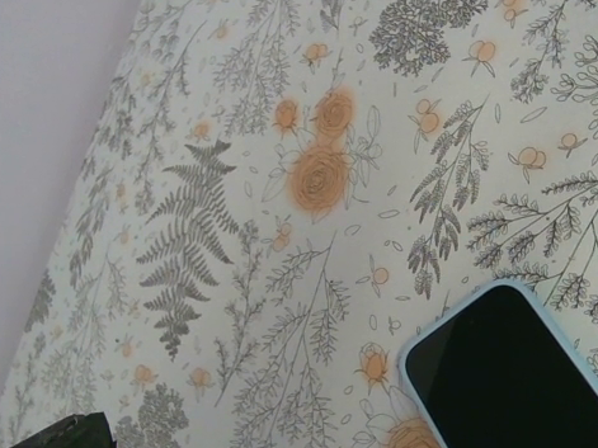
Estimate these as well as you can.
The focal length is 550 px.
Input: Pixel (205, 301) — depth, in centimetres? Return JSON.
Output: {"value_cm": 38.0}
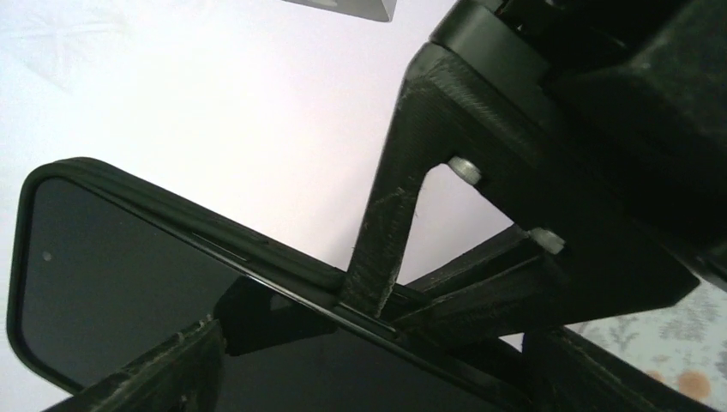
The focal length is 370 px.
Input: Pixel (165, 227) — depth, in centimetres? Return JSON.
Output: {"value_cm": 9.0}
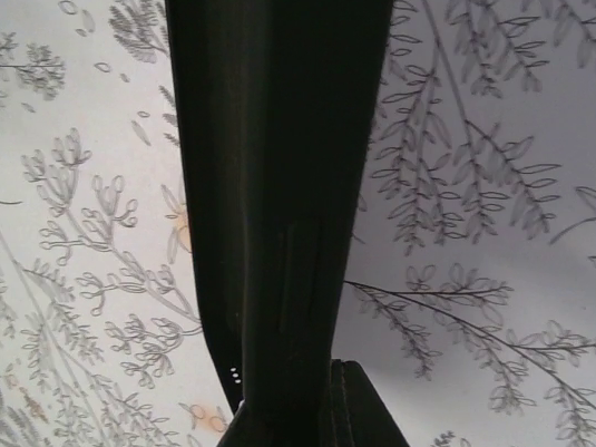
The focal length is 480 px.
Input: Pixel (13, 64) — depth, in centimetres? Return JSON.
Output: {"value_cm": 16.6}
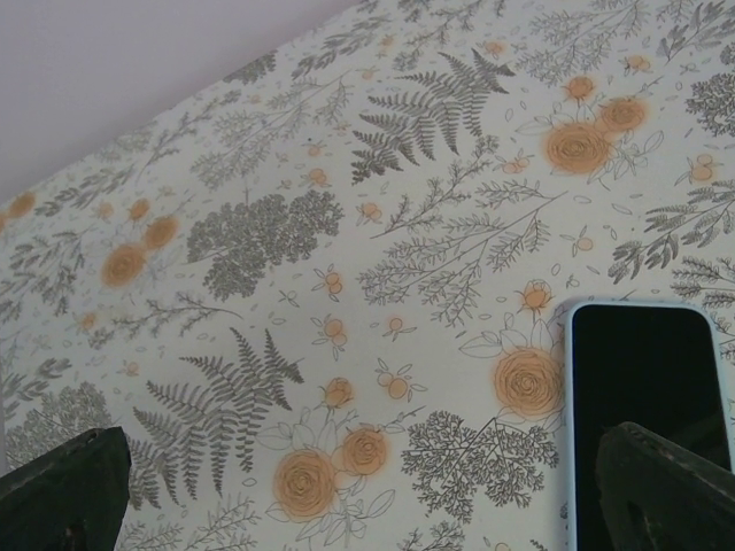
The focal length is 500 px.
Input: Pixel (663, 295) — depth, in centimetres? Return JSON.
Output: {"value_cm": 29.7}
